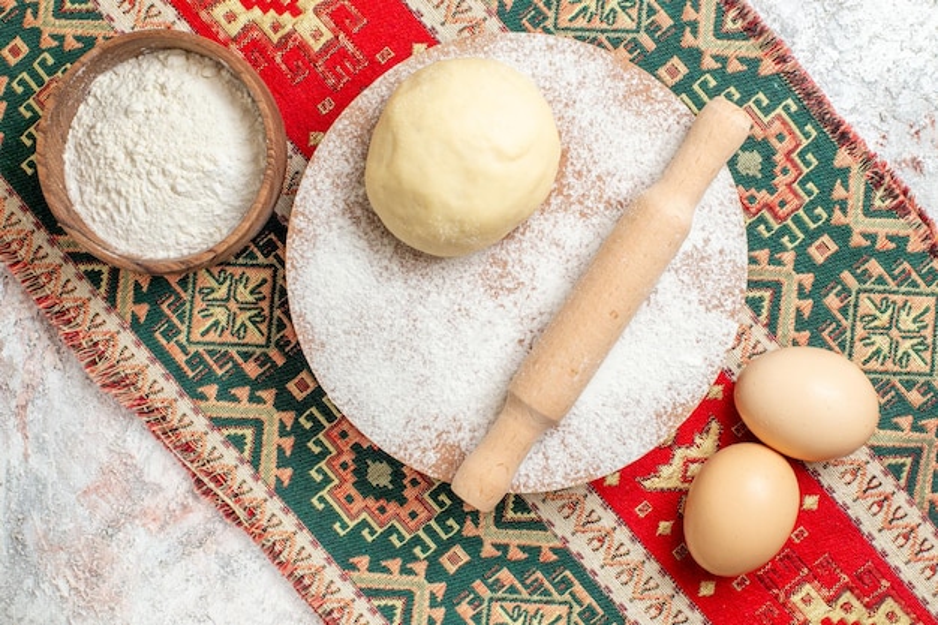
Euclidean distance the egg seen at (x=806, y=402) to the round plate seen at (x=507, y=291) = 12.7 cm
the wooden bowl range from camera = 54.8 cm
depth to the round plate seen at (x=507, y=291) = 54.6 cm
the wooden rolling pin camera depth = 51.9 cm
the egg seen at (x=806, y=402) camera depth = 53.9 cm
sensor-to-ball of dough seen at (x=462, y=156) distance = 50.4 cm
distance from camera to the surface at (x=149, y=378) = 58.1 cm
